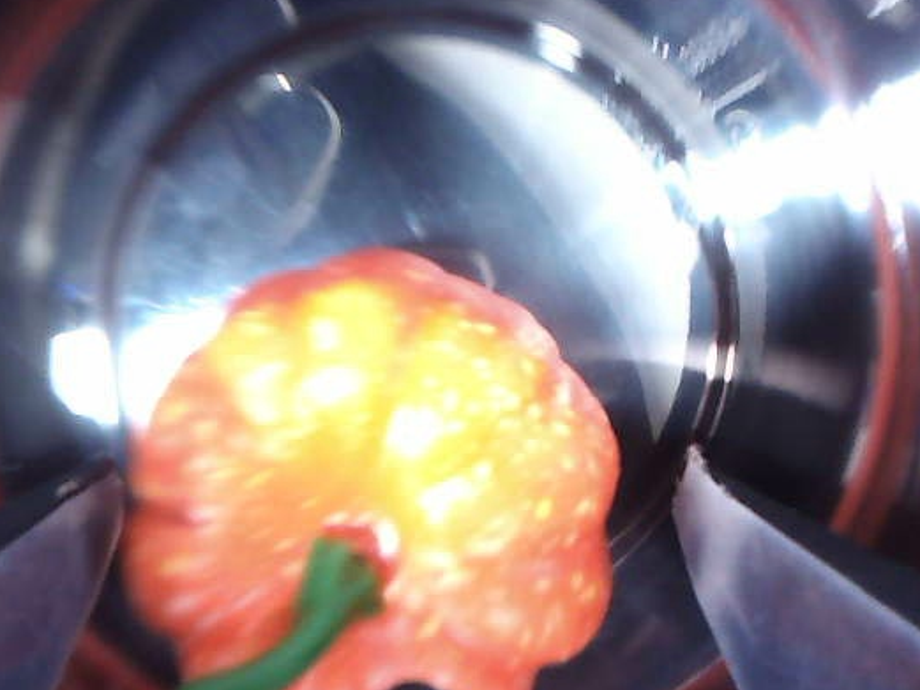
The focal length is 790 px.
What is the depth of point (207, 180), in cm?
13.9
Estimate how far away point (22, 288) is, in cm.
13.0
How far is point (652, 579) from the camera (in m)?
0.12
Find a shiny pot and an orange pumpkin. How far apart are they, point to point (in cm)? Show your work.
Shiny pot: pixel (528, 115), depth ≈ 14.2 cm
Orange pumpkin: pixel (371, 415), depth ≈ 10.2 cm
Offset across the image ≈ 5.6 cm
Depth offset = 14.2 − 10.2 = 4.0 cm
Total distance = √(offset across the image² + depth offset²) = √(5.6² + 4.0²) = 6.9 cm
